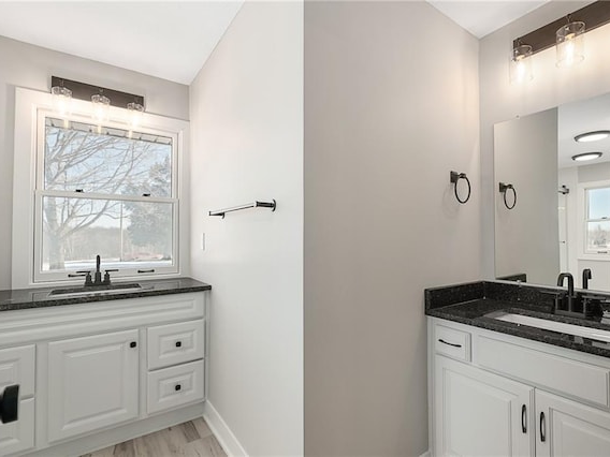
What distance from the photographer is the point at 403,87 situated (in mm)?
1724

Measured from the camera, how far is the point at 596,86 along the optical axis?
5.58 feet

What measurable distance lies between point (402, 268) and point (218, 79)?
171 cm

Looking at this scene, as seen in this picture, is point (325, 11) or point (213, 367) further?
point (213, 367)

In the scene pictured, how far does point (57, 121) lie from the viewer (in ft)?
7.76

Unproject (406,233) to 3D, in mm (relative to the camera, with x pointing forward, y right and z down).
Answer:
(1712, 529, 25)

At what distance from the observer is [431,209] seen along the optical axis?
1848mm

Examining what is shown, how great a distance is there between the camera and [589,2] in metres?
1.71

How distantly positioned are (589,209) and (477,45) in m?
1.25

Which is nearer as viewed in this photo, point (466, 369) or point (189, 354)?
point (466, 369)

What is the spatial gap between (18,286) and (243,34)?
216cm

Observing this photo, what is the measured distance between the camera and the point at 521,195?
2.03m

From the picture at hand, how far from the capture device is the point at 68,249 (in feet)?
7.87

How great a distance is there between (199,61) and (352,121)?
5.26 feet

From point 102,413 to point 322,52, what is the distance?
2360mm

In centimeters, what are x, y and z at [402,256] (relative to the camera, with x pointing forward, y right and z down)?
(169, 50, 15)

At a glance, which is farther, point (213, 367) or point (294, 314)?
point (213, 367)

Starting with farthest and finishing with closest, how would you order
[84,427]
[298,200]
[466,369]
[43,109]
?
[43,109]
[84,427]
[466,369]
[298,200]

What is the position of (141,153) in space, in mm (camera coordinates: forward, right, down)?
(2700, -1343, -613)

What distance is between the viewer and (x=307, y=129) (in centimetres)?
134

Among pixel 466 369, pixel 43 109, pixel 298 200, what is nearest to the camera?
pixel 298 200

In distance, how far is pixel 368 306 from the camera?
1541 mm

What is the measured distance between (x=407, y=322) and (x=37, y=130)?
270cm
